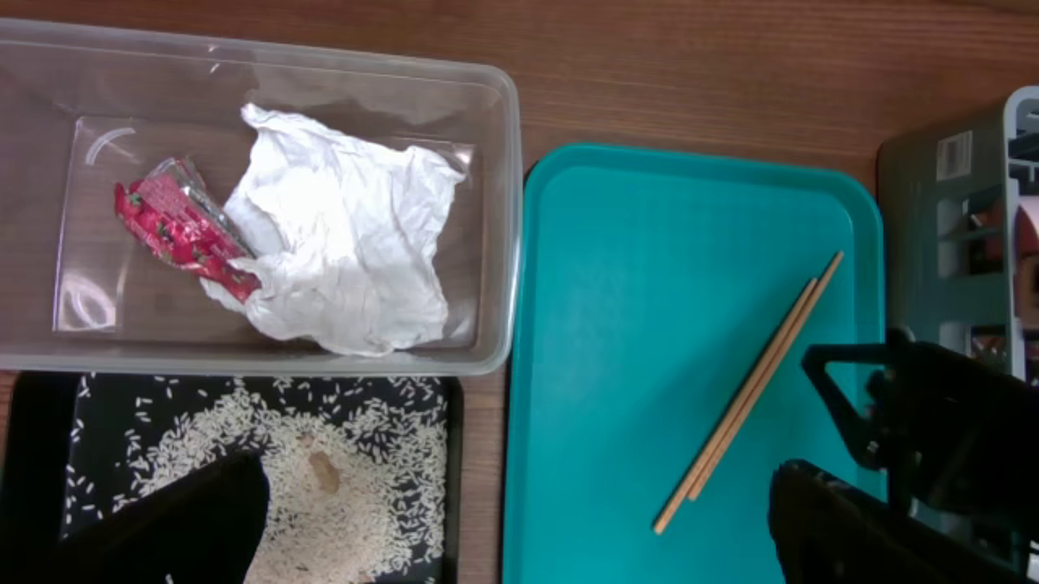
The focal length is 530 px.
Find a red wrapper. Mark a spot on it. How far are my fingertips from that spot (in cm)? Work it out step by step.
Where the fingertips would meet: at (517, 480), depth ~ 9.5 cm
Red wrapper: at (179, 236), depth ~ 34.3 cm
Forward = object depth - fingertip depth = 34.3 - 9.5 = 24.8 cm
Right of the fingertips ~ -22.4 cm
Down from the fingertips ~ -7.1 cm
Distance = sqrt(forward**2 + right**2 + down**2) = sqrt(24.8**2 + (-22.4)**2 + (-7.1)**2) = 34.2 cm
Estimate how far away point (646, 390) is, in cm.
41.1
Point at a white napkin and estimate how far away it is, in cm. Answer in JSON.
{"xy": [351, 244], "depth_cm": 37.6}
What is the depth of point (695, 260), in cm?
42.9
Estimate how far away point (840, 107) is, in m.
0.467
